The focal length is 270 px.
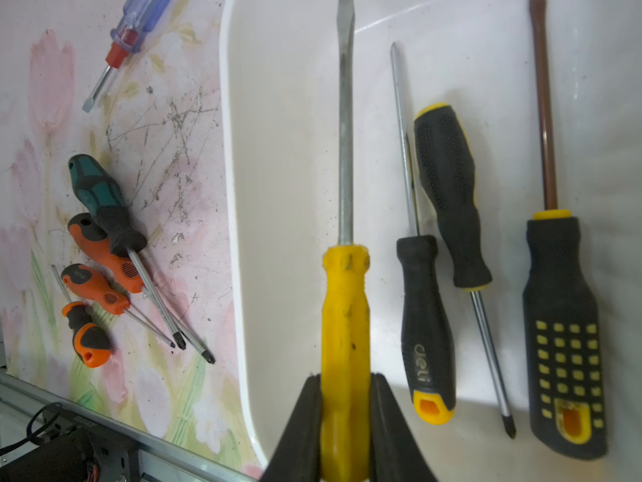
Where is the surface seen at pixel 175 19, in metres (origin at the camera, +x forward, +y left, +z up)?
(0.237, 0.123, 0.176)

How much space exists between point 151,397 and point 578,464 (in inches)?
13.58

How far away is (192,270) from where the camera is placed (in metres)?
0.251

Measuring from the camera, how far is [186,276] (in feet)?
0.837

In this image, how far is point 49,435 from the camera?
0.377m

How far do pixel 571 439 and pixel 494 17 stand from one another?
0.179 metres

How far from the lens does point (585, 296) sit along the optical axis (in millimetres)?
101

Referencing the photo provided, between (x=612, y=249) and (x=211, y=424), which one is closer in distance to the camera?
(x=612, y=249)

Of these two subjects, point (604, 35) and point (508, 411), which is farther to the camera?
point (508, 411)

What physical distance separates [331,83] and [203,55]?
126 mm

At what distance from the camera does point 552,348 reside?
0.343 ft

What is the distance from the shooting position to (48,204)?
374mm

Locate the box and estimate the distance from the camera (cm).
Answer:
(291,125), 16.0 cm

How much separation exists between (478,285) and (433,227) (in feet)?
0.121

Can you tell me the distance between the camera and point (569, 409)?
0.101 m

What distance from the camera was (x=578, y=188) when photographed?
112mm

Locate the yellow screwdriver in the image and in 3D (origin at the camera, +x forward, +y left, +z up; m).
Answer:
(344, 317), at (0.086, -0.008, -0.022)

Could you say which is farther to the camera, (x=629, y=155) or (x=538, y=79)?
(x=538, y=79)

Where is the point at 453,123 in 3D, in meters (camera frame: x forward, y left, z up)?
(0.118, -0.061, 0.050)
